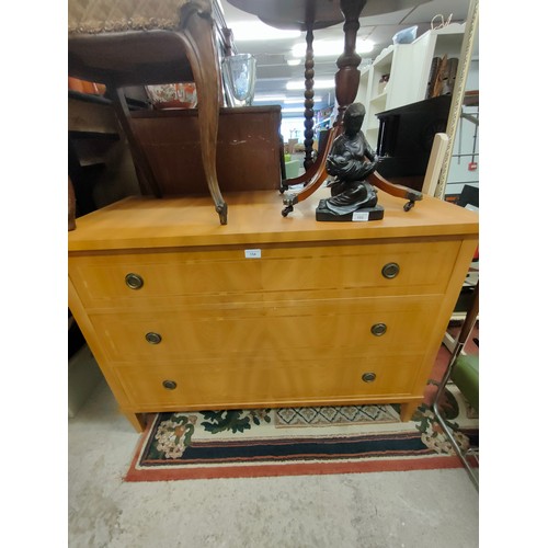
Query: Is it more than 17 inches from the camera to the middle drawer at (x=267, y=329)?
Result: yes
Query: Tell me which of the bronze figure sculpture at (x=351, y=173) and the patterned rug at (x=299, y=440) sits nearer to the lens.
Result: the bronze figure sculpture
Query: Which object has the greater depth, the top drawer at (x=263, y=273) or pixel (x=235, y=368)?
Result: pixel (x=235, y=368)
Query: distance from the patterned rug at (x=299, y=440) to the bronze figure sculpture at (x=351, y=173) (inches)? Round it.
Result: about 37 inches
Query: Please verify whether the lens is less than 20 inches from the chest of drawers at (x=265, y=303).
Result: no
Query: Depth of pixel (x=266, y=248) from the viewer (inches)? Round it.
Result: about 32 inches
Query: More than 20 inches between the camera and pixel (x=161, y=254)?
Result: yes
